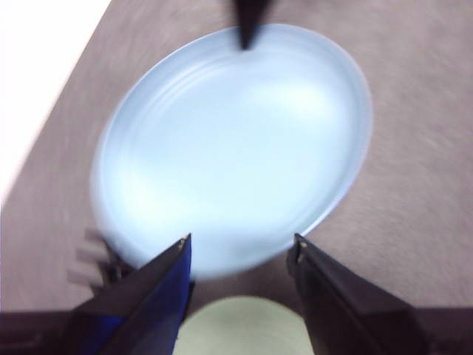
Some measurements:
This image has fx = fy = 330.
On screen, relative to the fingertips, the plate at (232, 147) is higher.
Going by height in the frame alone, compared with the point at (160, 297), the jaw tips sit higher.
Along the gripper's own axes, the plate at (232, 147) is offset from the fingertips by 1 cm left, 0 cm up and 15 cm forward.
